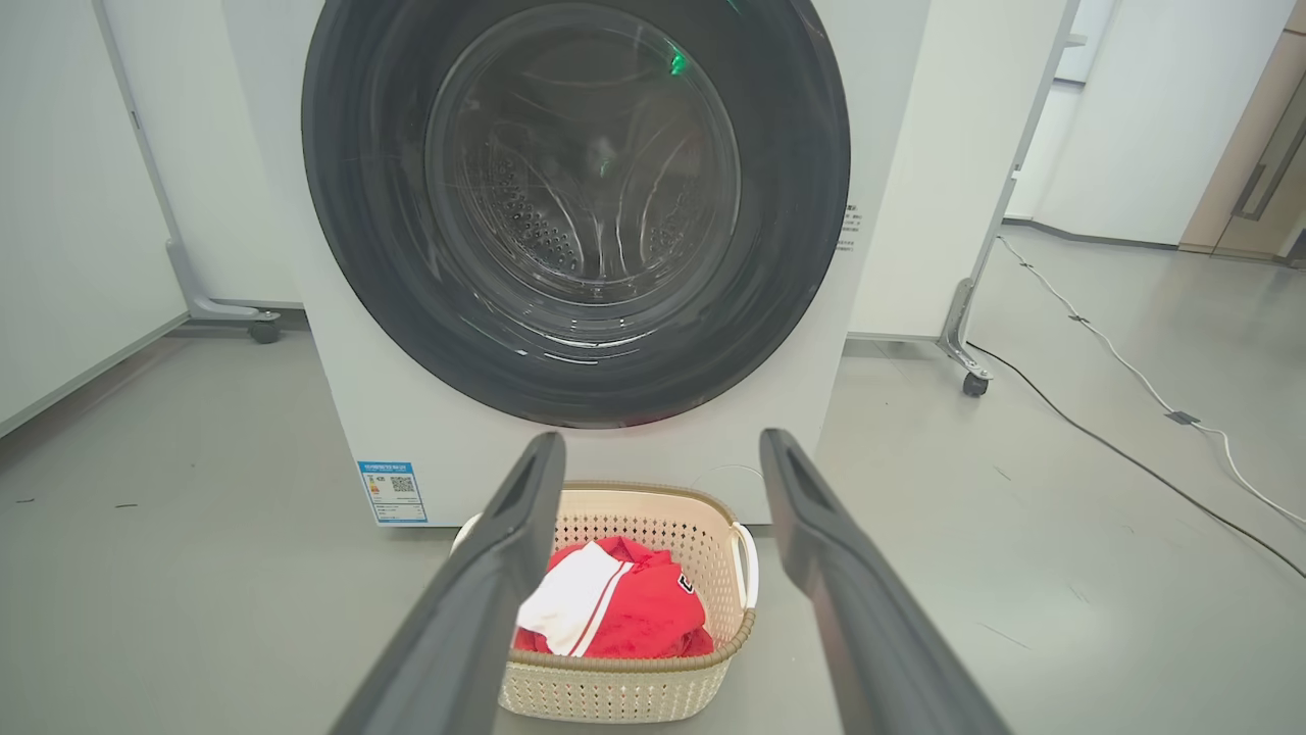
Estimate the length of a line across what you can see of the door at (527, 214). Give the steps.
Actual size ~ 48.2 cm
Endpoints: (317, 214), (843, 214)
Size in the image = 843 - 317 = 526 px
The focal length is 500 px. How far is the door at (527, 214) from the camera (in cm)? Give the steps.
Distance from the camera = focal length * actual size / size in the image = 500 * 48.2 / 526 = 45.8 cm
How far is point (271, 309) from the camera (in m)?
1.069
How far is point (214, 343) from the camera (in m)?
0.952
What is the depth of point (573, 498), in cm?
59.5
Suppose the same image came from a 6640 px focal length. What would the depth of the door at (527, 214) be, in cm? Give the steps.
Distance from the camera = focal length * actual size / size in the image = 6640 * 48.2 / 526 = 608.5 cm
